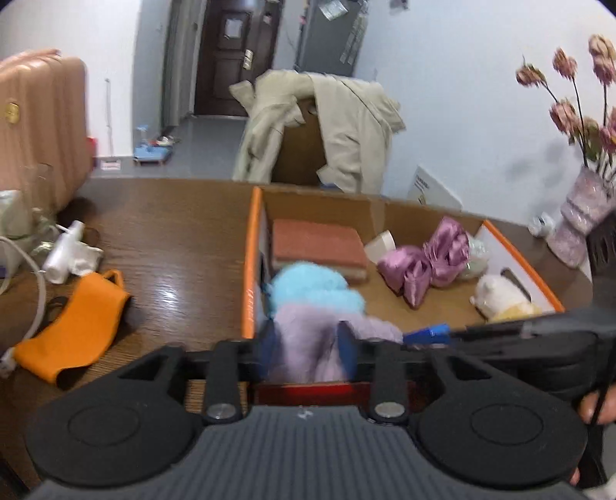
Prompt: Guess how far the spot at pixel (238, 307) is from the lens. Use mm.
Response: 261 millimeters

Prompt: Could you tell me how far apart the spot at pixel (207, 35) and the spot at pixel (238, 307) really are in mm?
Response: 4690 millimeters

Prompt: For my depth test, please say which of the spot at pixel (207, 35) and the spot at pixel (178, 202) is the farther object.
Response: the spot at pixel (207, 35)

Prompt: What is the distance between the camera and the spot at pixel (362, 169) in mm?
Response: 955 millimeters

